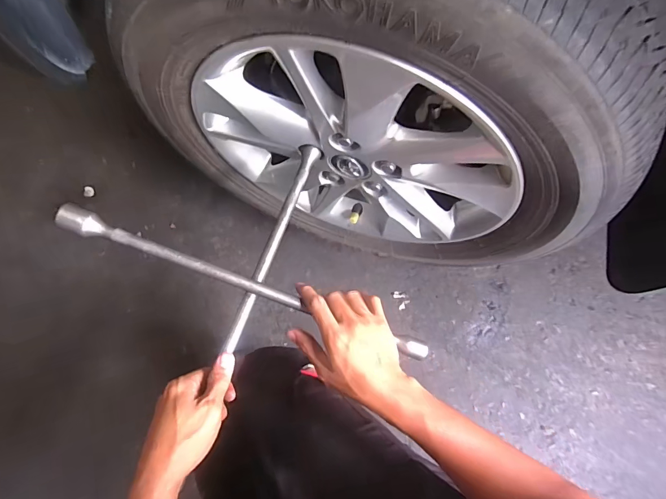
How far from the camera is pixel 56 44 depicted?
486mm

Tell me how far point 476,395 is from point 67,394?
0.894 m

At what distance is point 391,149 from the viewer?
48.3 centimetres

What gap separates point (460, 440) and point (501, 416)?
1.502 ft

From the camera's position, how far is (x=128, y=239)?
442 mm

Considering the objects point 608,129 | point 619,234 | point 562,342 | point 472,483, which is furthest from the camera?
point 562,342

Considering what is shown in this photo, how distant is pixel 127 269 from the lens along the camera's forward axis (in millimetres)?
911

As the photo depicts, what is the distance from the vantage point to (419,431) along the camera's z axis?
0.416 metres

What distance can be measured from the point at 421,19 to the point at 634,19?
0.487ft

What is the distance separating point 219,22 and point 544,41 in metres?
0.258

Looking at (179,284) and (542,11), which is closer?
(542,11)

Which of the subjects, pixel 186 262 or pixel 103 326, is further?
pixel 103 326

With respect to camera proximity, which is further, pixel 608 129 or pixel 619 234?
pixel 619 234

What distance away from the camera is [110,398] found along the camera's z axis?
0.852 meters

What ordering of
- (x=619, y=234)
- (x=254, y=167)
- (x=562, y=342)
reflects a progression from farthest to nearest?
(x=562, y=342) → (x=254, y=167) → (x=619, y=234)

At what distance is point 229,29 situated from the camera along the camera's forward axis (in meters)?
0.349

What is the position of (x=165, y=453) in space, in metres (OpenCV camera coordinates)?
(-0.154, 0.187, 0.355)

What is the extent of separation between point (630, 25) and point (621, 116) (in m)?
0.064

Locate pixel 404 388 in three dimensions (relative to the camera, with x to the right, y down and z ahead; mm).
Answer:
(81, 157, 437)

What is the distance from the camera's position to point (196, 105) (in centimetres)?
50.2

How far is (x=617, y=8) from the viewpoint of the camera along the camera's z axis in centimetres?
25.6

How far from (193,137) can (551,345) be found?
81.8 cm

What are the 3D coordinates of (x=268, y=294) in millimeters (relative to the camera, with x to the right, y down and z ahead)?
(-76, 54, 461)
